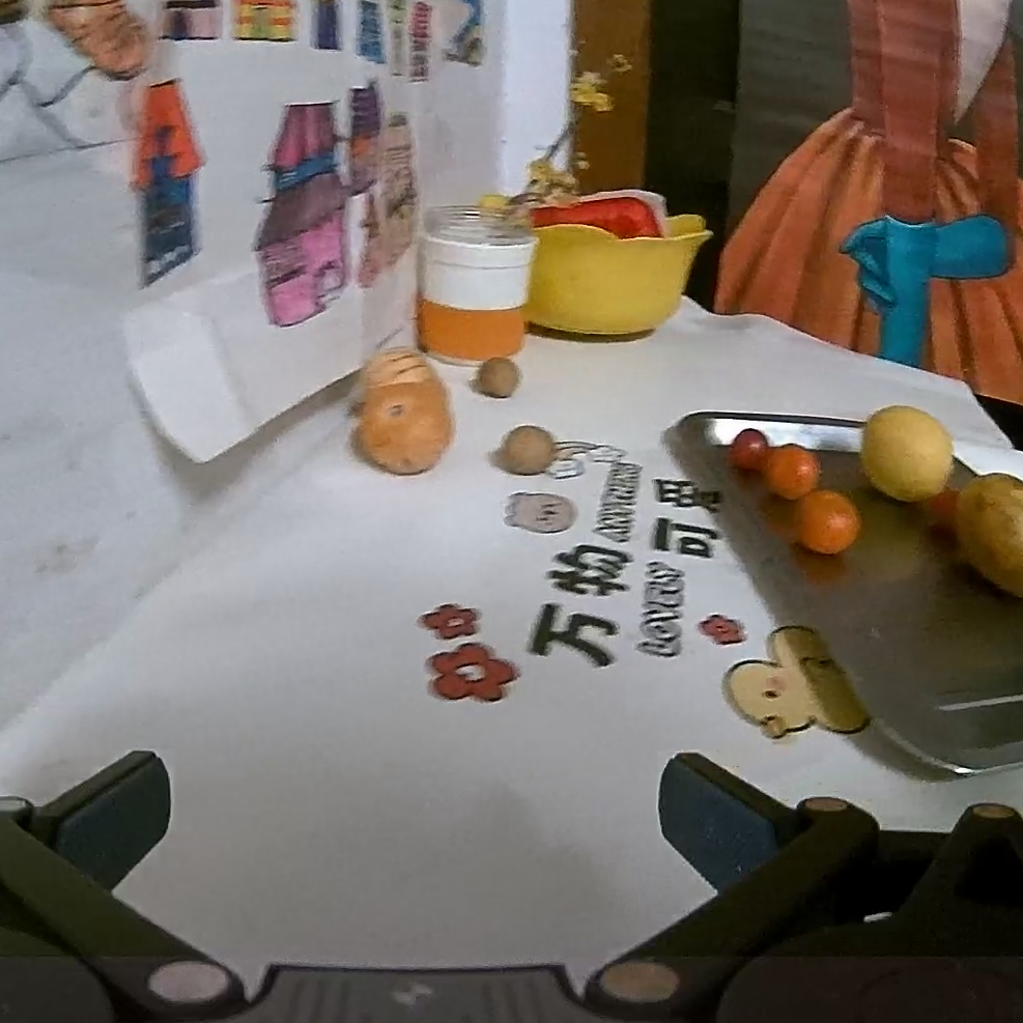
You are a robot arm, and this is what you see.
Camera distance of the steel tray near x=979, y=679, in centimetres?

26 centimetres

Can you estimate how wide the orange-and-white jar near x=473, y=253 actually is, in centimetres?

8 centimetres

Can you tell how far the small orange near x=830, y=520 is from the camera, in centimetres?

33 centimetres

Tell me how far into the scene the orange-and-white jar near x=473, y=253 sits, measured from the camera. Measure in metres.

0.50 metres

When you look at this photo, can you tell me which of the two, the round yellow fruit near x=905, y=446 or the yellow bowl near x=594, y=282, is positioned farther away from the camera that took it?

The yellow bowl

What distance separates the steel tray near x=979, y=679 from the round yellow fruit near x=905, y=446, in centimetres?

16 centimetres

